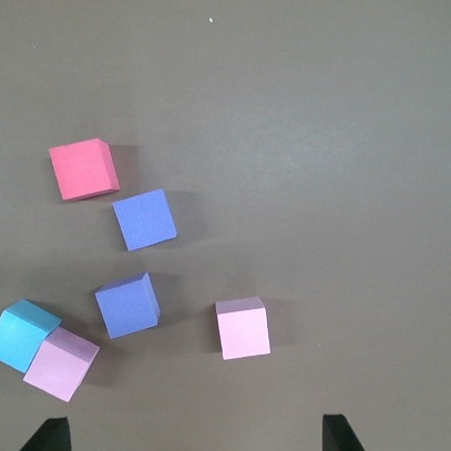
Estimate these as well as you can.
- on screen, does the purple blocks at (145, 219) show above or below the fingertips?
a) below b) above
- b
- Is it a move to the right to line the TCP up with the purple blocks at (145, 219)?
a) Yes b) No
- b
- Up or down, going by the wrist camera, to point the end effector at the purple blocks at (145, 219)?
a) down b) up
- b
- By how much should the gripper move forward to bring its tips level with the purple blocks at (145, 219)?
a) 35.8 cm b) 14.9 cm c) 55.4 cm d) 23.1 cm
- a
